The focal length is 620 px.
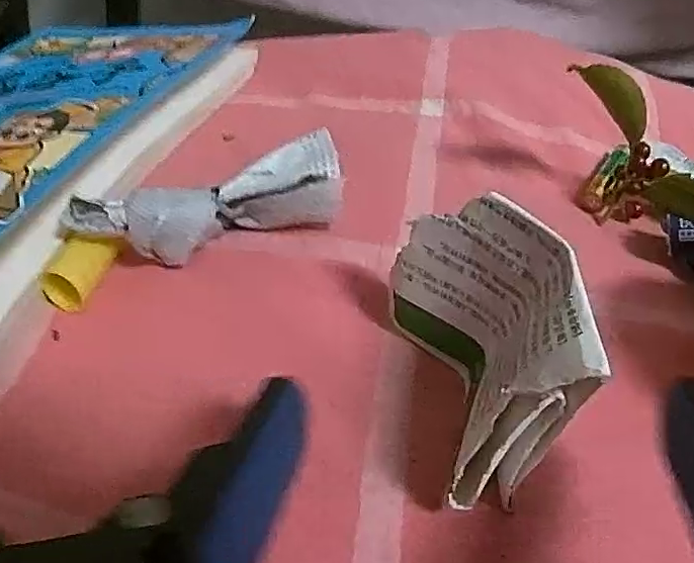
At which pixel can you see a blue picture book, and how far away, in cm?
(0, 164), 18.1 cm

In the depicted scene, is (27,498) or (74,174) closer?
(27,498)

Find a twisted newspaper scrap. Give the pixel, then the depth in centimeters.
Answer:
(212,209), 17.9 centimeters

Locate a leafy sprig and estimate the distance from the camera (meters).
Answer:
(637, 154), 0.212 meters

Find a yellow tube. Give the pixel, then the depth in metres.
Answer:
(76, 275), 0.165 metres

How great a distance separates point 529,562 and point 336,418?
0.185 ft

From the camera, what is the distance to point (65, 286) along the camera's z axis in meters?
0.168

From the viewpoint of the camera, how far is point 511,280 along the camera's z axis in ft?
0.437

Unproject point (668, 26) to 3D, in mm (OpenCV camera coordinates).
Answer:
(527, -430, 877)

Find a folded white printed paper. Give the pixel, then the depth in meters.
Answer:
(506, 336), 0.134 meters

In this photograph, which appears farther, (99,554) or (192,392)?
(192,392)

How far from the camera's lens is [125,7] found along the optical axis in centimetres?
104.6

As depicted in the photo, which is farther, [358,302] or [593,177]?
[593,177]

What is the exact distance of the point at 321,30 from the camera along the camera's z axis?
995 mm

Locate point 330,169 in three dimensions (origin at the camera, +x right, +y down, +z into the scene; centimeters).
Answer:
(-0.5, -3.3, 18.1)

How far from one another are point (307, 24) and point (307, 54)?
0.752 metres

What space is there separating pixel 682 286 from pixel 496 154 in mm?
91

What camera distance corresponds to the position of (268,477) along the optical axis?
9.9 centimetres

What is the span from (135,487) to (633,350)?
0.140 m

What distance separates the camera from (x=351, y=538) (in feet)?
0.415

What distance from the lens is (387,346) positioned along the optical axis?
0.539 ft

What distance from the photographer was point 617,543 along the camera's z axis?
0.125 metres
